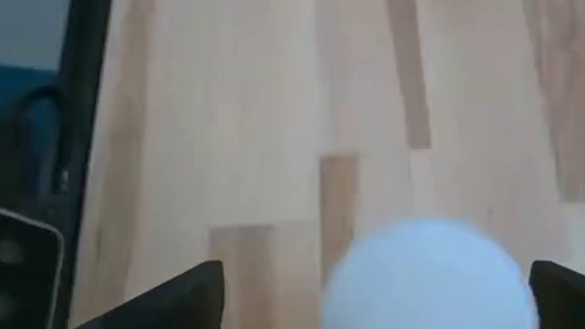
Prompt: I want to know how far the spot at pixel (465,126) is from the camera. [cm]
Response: about 16.4 cm

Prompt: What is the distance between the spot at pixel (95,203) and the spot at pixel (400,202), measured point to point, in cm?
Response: about 11.6 cm

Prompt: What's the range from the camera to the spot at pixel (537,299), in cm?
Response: about 9.5 cm

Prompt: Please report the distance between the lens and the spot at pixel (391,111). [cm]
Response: about 17.2 cm

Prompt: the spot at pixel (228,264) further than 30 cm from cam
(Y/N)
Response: N

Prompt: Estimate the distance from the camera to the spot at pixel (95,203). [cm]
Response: about 18.3 cm

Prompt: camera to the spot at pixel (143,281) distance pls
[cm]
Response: about 16.8 cm

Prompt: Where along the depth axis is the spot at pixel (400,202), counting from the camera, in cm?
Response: about 15.9 cm

